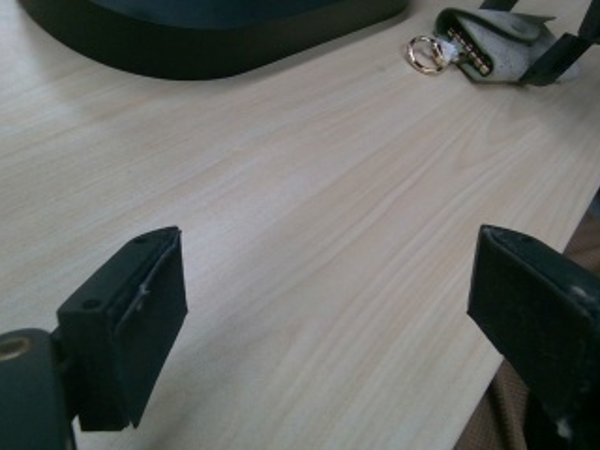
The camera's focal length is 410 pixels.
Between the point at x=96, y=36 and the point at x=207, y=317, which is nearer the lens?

the point at x=207, y=317

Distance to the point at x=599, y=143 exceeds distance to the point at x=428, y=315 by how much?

127 millimetres

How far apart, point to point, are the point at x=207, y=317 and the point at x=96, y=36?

133 millimetres

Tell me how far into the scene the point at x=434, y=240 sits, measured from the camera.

198 millimetres

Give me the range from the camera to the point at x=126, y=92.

184 millimetres

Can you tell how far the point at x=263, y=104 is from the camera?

210 millimetres

